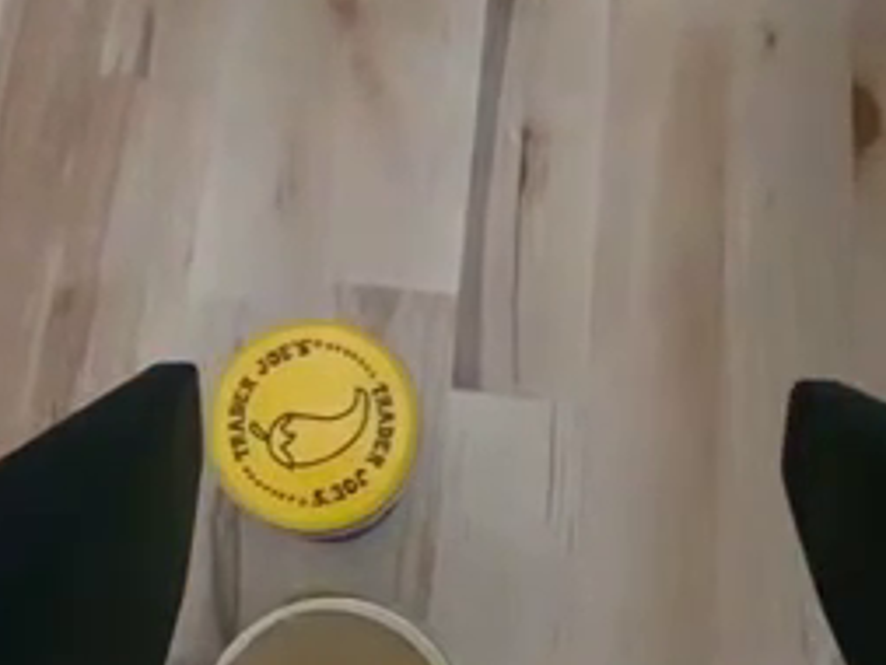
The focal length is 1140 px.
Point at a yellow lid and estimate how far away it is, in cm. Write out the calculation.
Position in the image: (313, 414)
Edge pixels: (315, 323), (315, 533)
Size in the image = 533 − 323 = 210 px
Actual size ≈ 4.7 cm
Distance = focal length × actual size ÷ size in the image = 1140 × 4.7 ÷ 210 = 25.5 cm
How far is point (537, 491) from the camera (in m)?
0.362
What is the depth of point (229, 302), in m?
0.378
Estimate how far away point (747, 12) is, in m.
0.410
